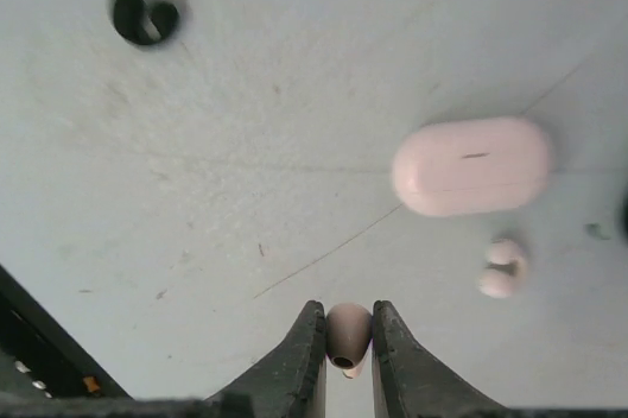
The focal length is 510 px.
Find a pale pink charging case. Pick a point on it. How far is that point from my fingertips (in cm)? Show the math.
Where the fingertips would meet: at (349, 310), depth ≈ 14.9 cm
Pale pink charging case: at (471, 165), depth ≈ 21.1 cm
Forward = object depth - fingertip depth = 21.1 - 14.9 = 6.2 cm
Right of the fingertips ≈ 5.0 cm
Down from the fingertips ≈ -5.2 cm
Straight-line distance = √(forward² + right² + down²) = √(6.2² + 5.0² + (-5.2)²) = 9.5 cm
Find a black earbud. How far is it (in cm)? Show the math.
Location: (146, 21)
Edges: (111, 13), (177, 30)
Size in the image = √((177 - 111)² + (30 - 13)²) = 68 px
Physical size ≈ 2.7 cm
Depth = focal length · physical size / size in the image = 510 · 2.7 / 68 = 20.2 cm
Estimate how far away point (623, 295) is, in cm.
25.4
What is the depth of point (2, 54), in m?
0.223
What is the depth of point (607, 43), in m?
0.216
